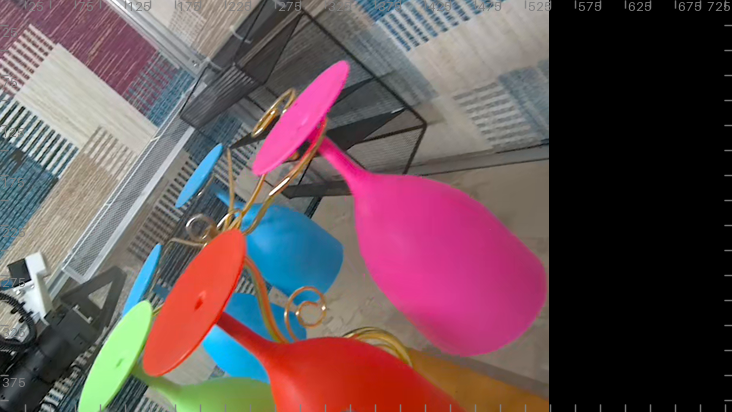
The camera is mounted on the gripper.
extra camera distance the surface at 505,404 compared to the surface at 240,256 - 20.7 cm
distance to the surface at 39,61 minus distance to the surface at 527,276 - 51.1 cm
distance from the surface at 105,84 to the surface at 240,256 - 77.5 cm
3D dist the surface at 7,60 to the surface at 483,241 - 86.5 cm
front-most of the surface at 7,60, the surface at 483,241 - the surface at 483,241
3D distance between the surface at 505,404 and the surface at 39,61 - 90.0 cm
